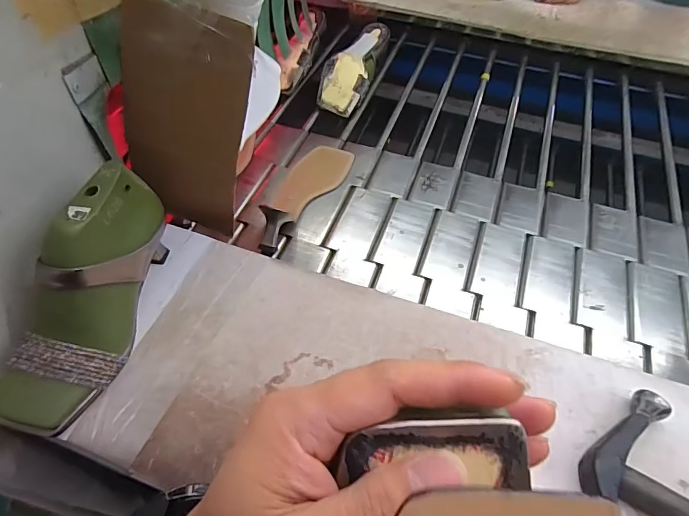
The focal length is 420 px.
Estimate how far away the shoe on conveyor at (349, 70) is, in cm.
77.0
